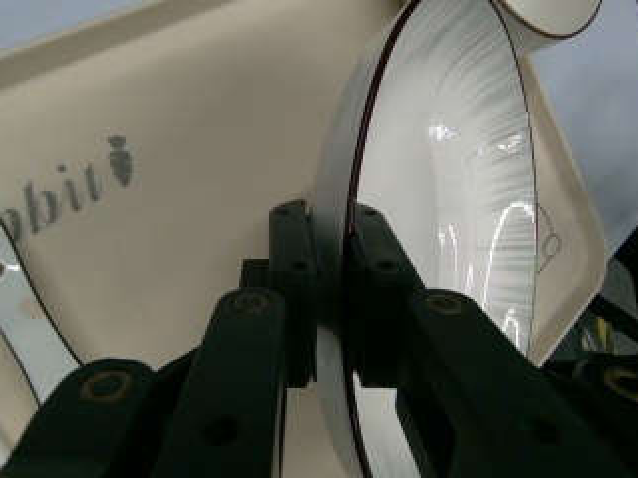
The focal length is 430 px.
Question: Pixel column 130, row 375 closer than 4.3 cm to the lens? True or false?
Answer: false

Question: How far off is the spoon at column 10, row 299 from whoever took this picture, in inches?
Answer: approximately 5.7 in

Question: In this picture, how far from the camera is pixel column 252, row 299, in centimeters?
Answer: approximately 7.5 cm

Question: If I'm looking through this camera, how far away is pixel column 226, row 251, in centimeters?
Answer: approximately 18.7 cm

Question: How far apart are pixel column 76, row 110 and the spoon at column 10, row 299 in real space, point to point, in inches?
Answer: approximately 2.9 in

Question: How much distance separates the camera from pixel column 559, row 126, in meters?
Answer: approximately 0.301 m

